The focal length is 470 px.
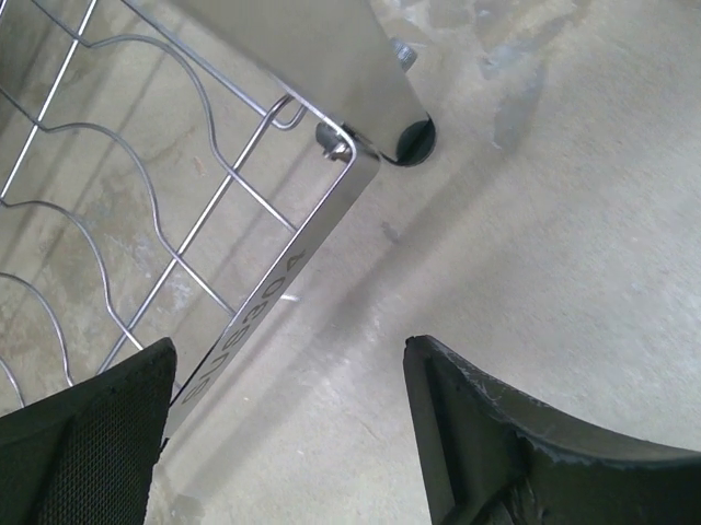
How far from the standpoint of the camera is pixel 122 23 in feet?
0.673

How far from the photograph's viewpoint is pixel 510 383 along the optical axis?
0.187 metres

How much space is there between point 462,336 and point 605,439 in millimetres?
116

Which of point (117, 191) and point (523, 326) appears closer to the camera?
point (523, 326)

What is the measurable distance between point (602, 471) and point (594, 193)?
14.0 cm

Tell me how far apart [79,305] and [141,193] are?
71 mm

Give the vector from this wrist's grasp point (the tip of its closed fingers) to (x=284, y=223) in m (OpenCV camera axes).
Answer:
(-0.012, -0.043, 0.052)

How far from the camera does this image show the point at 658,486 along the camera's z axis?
0.047 metres

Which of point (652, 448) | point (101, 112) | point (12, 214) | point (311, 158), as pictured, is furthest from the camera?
point (12, 214)

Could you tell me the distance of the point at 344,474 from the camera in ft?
0.689

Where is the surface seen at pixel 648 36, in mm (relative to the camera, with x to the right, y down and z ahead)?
(98, -75, 160)

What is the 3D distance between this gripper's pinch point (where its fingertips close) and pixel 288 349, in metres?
0.063

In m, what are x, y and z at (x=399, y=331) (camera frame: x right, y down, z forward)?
(0.020, 0.029, 0.195)

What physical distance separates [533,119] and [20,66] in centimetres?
23.8

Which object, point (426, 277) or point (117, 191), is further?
point (117, 191)

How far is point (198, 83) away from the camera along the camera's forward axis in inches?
7.89

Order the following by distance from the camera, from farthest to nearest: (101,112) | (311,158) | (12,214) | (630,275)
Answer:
1. (12,214)
2. (101,112)
3. (311,158)
4. (630,275)

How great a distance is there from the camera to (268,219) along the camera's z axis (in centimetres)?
20.1

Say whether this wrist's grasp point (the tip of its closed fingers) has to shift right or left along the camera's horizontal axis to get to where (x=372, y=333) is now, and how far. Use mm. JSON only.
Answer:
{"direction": "right", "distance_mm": 25}

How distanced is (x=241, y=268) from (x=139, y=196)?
0.061 metres

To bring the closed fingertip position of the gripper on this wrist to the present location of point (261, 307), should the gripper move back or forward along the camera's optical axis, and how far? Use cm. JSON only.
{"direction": "forward", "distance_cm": 5.7}

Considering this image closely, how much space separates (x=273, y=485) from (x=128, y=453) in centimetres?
13.6

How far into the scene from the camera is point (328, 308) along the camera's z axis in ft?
0.658

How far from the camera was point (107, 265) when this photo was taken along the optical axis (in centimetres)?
22.5

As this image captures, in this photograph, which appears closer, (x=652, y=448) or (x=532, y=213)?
(x=652, y=448)

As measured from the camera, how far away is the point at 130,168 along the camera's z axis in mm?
215

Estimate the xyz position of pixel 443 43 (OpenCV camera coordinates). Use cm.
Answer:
(3.4, -8.1, 17.5)
